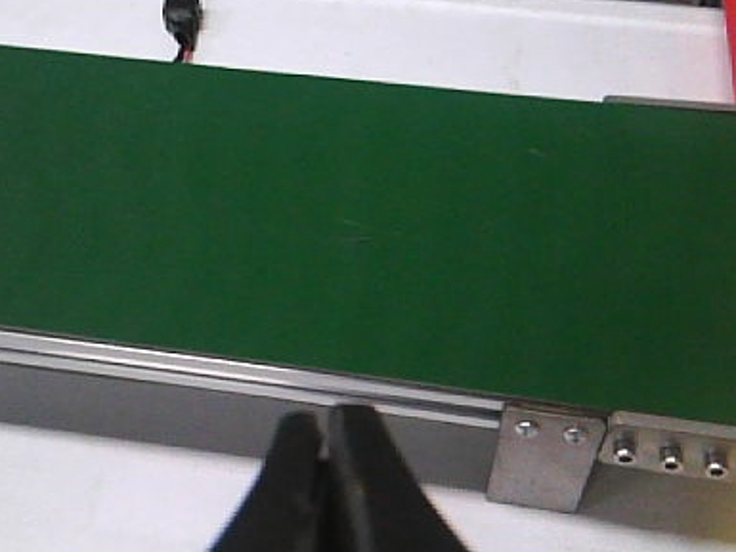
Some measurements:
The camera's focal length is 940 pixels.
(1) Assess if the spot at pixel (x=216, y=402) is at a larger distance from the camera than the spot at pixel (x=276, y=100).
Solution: No
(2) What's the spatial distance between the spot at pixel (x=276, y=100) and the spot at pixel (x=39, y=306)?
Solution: 5.3 inches
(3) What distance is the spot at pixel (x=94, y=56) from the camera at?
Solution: 16.3 inches
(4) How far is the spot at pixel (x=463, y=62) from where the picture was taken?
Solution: 20.3 inches
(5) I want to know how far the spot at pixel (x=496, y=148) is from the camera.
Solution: 15.0 inches
